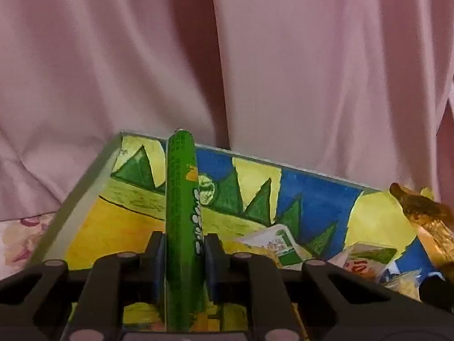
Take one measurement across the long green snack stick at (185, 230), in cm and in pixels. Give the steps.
Real size ≈ 1.7 cm
Opposite edges: (165, 230), (202, 231)
Size in the image = √((202 - 165)² + (231 - 230)²) = 37 px
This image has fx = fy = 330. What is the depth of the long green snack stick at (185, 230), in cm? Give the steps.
Depth = focal length · real size / size in the image = 330 · 1.7 / 37 = 15.2 cm
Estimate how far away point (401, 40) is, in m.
0.267
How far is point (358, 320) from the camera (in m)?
0.060
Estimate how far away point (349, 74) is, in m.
0.300
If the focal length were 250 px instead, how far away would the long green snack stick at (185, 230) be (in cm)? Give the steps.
Depth = focal length · real size / size in the image = 250 · 1.7 / 37 = 11.5 cm
